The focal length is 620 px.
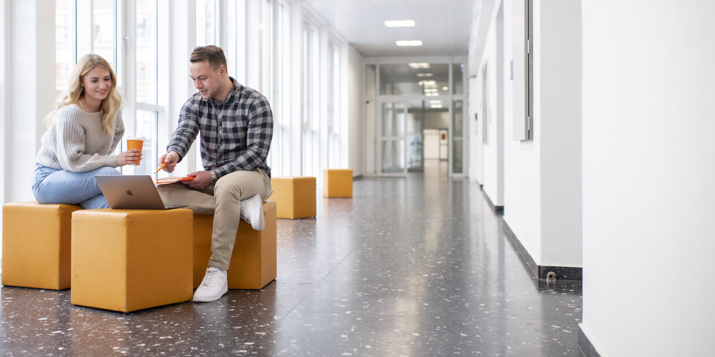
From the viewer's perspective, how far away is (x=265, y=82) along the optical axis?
10368 mm

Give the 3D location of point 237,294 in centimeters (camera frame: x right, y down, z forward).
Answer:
(-61, 59, 312)

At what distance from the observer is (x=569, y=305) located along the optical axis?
2945 millimetres

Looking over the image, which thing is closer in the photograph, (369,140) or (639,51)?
(639,51)

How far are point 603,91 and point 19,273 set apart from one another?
301cm

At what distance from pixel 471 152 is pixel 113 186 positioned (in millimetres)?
15976

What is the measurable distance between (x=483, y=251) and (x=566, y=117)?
4.78 feet

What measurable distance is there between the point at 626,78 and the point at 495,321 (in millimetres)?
1325

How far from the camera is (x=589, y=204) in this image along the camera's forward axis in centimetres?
213

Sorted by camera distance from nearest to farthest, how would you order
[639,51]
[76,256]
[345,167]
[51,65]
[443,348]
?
[639,51], [443,348], [76,256], [51,65], [345,167]

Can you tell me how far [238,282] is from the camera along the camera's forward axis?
3.24m

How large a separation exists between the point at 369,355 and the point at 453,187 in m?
11.7

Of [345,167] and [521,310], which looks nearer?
[521,310]

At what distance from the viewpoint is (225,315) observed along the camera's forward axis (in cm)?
271

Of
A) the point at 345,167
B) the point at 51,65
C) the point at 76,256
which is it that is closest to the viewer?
the point at 76,256

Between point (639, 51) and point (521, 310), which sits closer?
point (639, 51)

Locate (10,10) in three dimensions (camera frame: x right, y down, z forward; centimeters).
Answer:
(-233, -114, 412)

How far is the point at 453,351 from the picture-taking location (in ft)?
7.33

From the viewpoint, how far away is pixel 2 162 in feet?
13.3

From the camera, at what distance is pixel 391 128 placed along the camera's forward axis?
65.0 ft

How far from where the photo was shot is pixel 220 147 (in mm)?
3442

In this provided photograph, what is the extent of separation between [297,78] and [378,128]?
25.6 ft

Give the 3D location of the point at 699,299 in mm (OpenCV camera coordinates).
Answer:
(698, 248, 1267)
